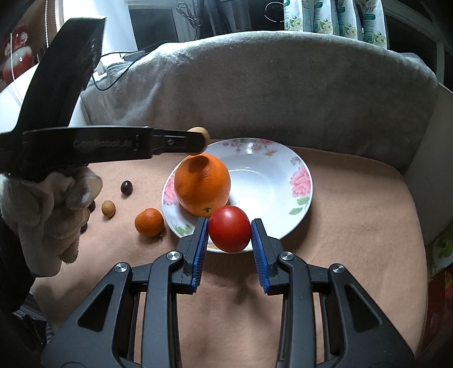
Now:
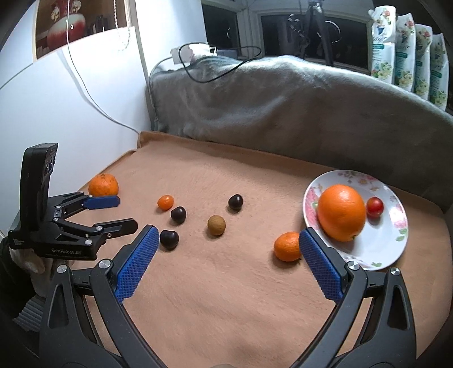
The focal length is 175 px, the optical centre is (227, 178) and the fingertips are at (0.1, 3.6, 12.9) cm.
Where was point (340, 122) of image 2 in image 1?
[212, 89]
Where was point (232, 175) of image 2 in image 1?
[134, 165]
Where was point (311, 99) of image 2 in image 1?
[178, 77]
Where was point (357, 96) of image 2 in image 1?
[222, 57]
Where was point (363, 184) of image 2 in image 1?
[255, 150]
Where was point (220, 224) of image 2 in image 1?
[108, 207]
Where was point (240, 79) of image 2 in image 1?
[130, 79]
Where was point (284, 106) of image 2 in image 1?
[159, 92]
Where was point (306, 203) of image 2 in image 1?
[171, 179]
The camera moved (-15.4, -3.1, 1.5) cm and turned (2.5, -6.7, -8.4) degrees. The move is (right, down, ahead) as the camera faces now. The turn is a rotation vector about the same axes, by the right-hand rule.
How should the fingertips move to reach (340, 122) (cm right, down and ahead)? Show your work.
Same point in image 1: (212, 89)
Lens distortion: too large to triangulate
Depth by eye ≈ 22.3 cm
Right of the camera ≈ 17.8 cm
Down from the camera ≈ -8.9 cm
Offset = (right, down, depth) - fingertips = (17.8, -8.9, 22.3) - (0.1, 3.6, 12.9) = (17.7, -12.5, 9.4) cm
Between the fingers? no
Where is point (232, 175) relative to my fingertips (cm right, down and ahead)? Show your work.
Same point in image 1: (134, 165)
Lens distortion: too large to triangulate
Depth by eye ≈ 32.4 cm
Right of the camera = (x - centre x) * depth / focal length = (232 - 227) * 32.4 / 175 = 0.9 cm
Down from the camera = (y - centre y) * depth / focal length = (175 - 178) * 32.4 / 175 = -0.6 cm
Offset = (right, down, depth) - fingertips = (0.9, -0.6, 32.4) - (0.1, 3.6, 12.9) = (0.8, -4.2, 19.5) cm
Between the fingers? no
